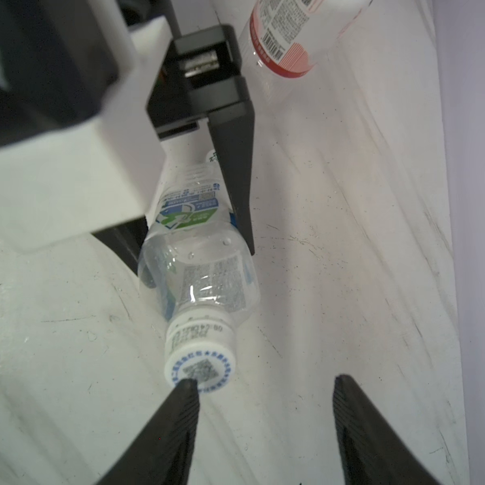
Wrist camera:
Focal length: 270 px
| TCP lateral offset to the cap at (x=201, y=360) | 2.6 cm to the left. |
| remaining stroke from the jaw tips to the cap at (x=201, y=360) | 1.5 cm. |
